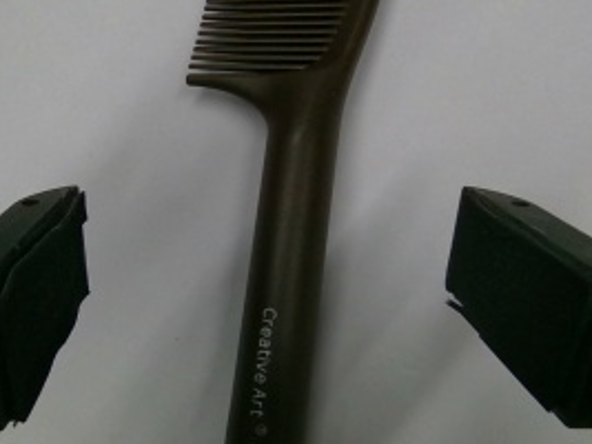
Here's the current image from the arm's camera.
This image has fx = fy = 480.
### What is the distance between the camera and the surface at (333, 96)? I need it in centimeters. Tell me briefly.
The surface at (333, 96) sits 12.8cm from the camera.

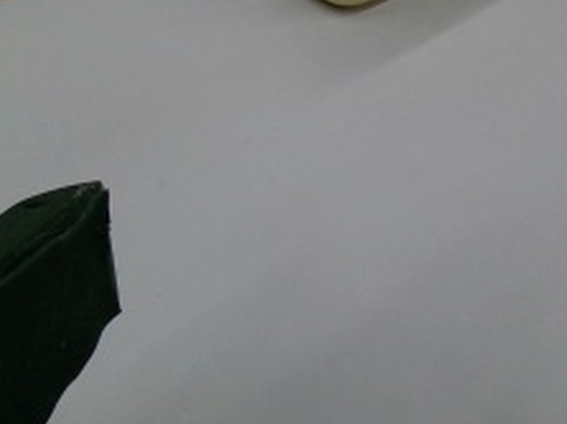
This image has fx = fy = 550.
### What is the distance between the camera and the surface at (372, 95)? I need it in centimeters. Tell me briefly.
The surface at (372, 95) sits 27.5cm from the camera.

